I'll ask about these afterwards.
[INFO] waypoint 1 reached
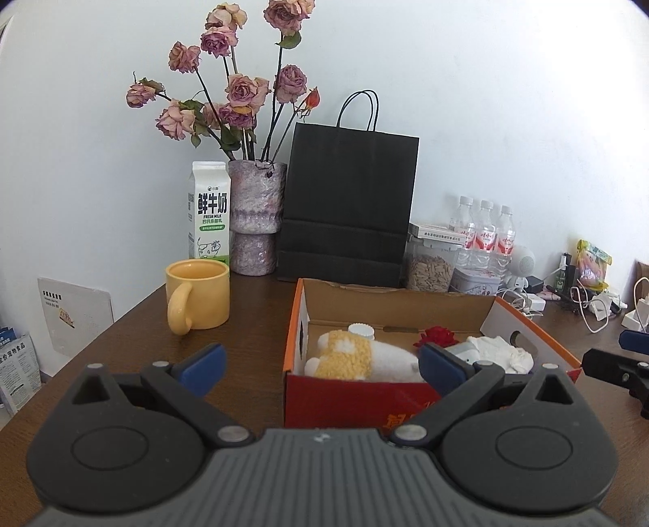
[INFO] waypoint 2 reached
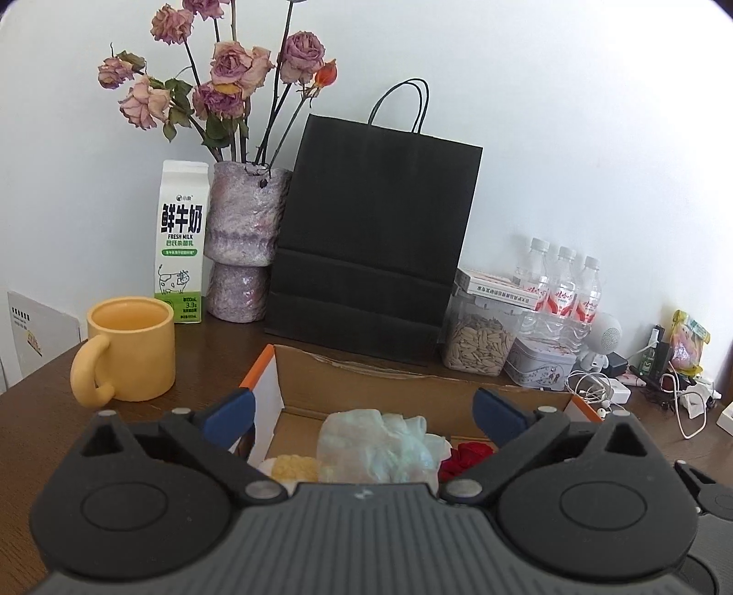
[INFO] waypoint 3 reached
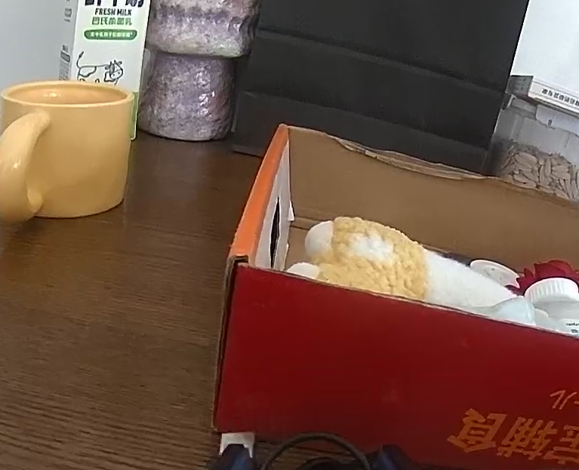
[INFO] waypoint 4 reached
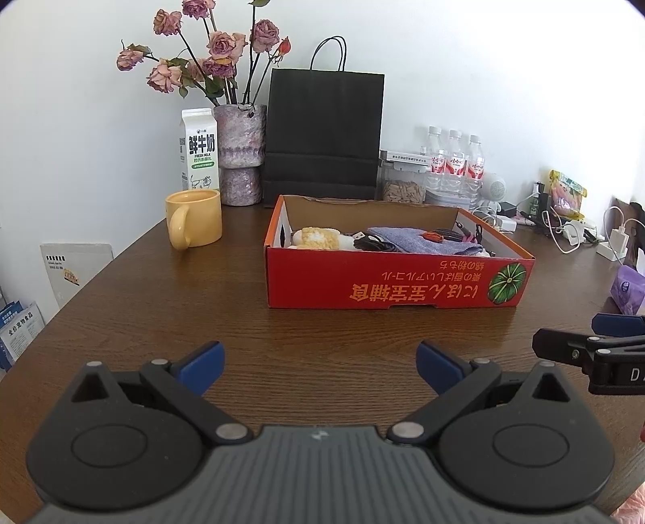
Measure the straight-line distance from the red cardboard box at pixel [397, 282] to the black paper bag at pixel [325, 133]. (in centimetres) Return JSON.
{"estimate_cm": 44.3}
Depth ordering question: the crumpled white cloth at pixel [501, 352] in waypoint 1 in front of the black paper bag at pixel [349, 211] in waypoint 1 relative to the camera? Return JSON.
{"estimate": true}
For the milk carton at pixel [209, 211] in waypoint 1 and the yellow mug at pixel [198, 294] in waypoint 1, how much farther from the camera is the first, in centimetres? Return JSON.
{"estimate_cm": 16.1}
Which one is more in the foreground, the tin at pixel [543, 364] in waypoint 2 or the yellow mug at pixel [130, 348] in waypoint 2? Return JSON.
{"estimate": "yellow mug"}
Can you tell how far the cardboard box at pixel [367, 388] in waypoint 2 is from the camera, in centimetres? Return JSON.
{"estimate_cm": 31.5}
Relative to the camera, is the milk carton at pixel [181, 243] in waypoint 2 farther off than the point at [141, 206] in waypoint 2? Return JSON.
{"estimate": false}
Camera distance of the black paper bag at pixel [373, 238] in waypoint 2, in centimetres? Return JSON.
{"estimate_cm": 46.3}
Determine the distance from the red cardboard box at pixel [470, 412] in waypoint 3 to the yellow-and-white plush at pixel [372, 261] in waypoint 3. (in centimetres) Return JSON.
{"estimate_cm": 7.8}
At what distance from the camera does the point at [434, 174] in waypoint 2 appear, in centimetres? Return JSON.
{"estimate_cm": 43.6}
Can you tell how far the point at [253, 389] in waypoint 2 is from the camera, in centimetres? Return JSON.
{"estimate_cm": 23.9}
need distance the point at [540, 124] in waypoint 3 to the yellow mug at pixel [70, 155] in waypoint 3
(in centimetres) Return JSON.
{"estimate_cm": 43.8}
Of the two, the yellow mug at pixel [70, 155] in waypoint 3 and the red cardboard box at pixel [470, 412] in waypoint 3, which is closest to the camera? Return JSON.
{"estimate": "red cardboard box"}
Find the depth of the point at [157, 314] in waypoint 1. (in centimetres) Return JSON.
{"estimate_cm": 41.7}
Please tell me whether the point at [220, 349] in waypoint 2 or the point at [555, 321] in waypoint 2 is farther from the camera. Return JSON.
{"estimate": "point at [555, 321] in waypoint 2"}
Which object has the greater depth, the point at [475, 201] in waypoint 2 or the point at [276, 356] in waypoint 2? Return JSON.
{"estimate": "point at [475, 201] in waypoint 2"}
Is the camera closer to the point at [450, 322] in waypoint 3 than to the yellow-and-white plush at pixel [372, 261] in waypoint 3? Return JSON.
{"estimate": true}
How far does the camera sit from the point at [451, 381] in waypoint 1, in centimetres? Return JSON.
{"estimate_cm": 10.2}
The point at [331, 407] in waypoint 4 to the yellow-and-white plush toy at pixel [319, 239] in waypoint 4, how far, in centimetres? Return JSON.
{"estimate_cm": 20.4}
